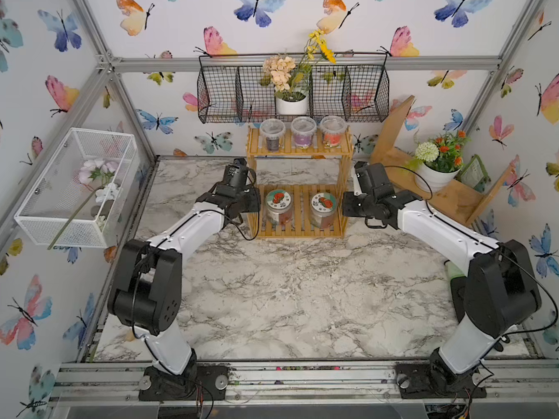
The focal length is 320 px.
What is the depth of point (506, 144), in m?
0.974
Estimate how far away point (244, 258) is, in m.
0.968
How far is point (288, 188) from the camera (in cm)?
110.9
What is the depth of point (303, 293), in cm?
89.7
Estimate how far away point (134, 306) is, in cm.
47.6
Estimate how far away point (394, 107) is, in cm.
108.2
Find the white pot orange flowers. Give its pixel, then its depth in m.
(437, 165), 0.973 m
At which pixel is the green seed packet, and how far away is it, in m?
(475, 175), 1.119 m
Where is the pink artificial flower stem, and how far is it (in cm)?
(95, 173), 75.8 cm
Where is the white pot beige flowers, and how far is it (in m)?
(291, 80), 0.883 m
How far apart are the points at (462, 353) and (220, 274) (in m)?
0.628
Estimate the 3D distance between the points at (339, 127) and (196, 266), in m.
0.585
